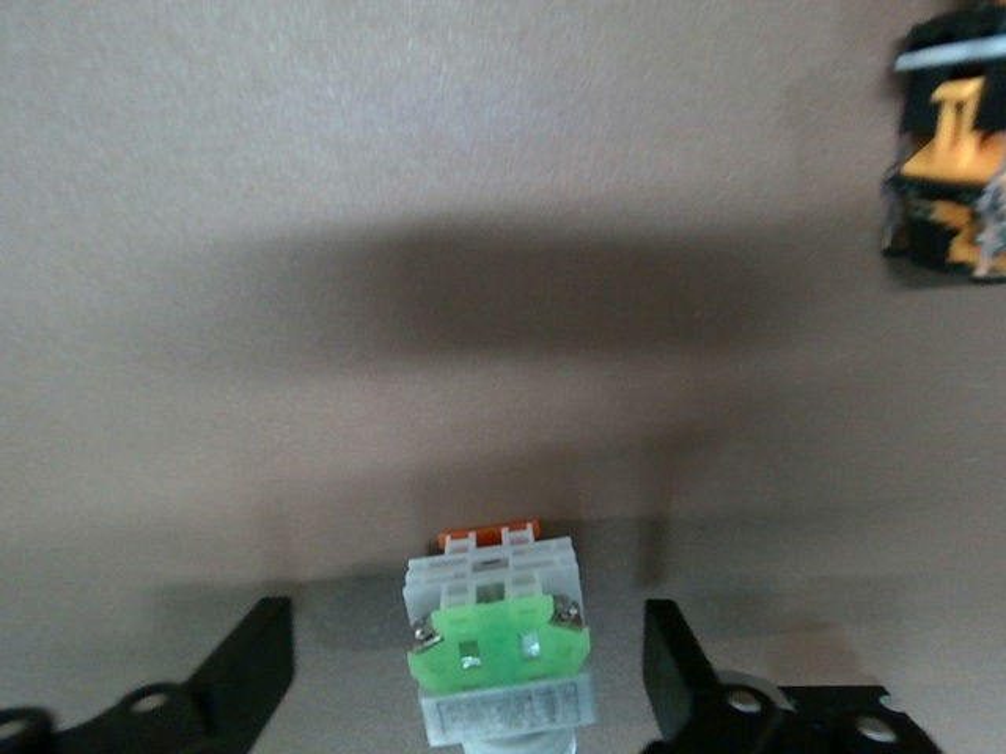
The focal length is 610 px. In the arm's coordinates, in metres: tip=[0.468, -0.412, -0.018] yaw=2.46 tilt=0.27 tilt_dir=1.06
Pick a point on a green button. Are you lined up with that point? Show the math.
Green button: pixel (495, 660)
Spot straight below the gripper: (469, 614)
Error right in the image ≈ 0.007 m
Error up in the image ≈ 0.016 m, after correcting for the viewing angle (in raw pixels, the point is below the landing spot)
Image right, in the arm's axes = (cos(yaw), sin(yaw)) = (cos(2.46), sin(2.46)) = (-0.777, 0.630)
Image up, in the arm's axes = (-sin(yaw), cos(yaw)) = (-0.630, -0.777)
Move = error right × image right + error up × image up = 0.007 × (-0.777, 0.630) + 0.016 × (-0.630, -0.777) = (-0.016, -0.008) m
Target = tip + move = (0.468, -0.412) + (-0.016, -0.008) = (0.452, -0.420) m
Length of the move = √((-0.016)² + (-0.008)²) = 0.018 m
Lined up (within 0.02 m)? 0.018 < 0.02, so yes
